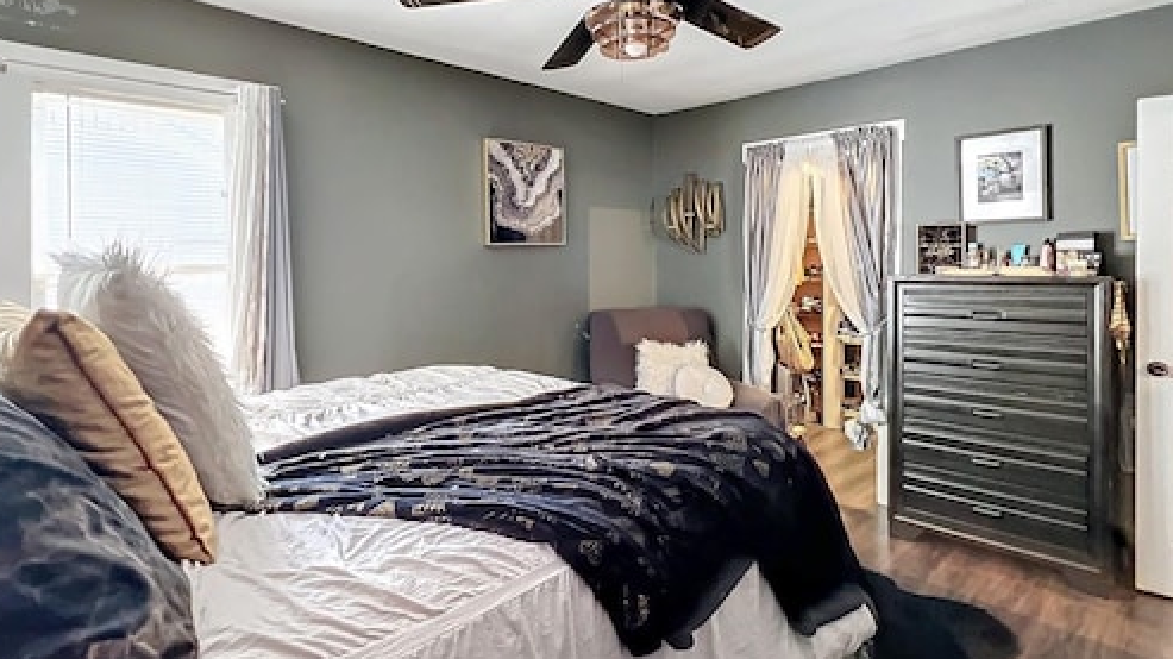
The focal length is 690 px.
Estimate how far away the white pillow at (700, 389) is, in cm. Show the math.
Edges: (674, 377), (734, 394)
Real size ≈ 38.1 cm
Apparent size = √((734 − 674)² + (394 − 377)²) = 62 px
Depth = focal length × real size / apparent size = 690 × 38.1 / 62 = 424.0 cm
